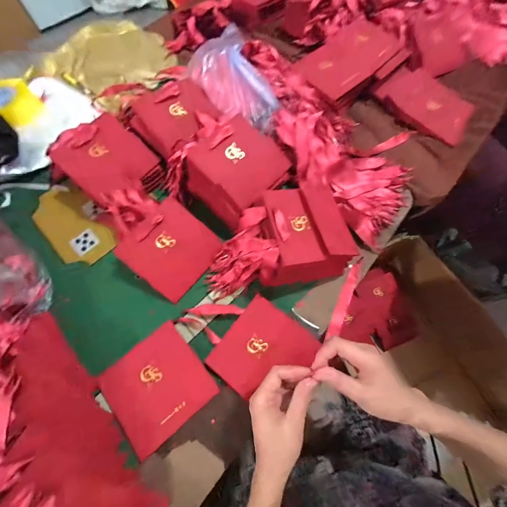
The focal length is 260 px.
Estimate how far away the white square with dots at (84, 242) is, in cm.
52.0
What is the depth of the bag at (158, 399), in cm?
40.3
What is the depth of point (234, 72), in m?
0.52
